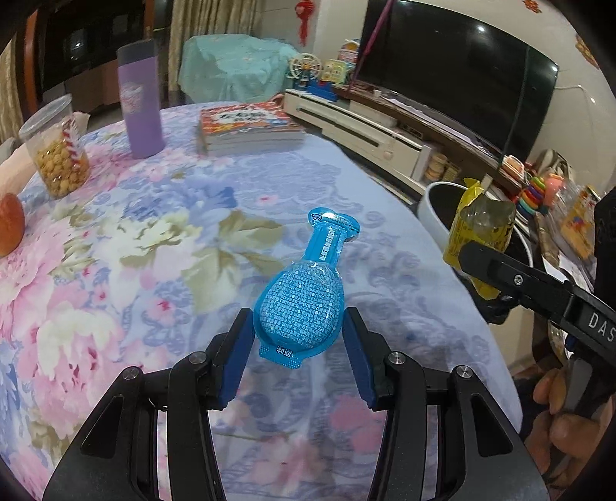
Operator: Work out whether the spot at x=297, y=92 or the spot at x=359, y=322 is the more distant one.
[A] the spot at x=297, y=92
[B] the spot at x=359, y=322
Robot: A
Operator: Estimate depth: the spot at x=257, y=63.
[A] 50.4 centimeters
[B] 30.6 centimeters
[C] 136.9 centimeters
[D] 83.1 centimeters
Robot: C
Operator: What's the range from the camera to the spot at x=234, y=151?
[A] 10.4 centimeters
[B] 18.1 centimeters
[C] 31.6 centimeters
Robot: C
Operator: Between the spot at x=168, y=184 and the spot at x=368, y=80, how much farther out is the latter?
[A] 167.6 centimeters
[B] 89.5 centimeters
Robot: B
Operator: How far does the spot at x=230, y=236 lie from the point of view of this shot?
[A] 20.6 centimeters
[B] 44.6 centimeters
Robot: A
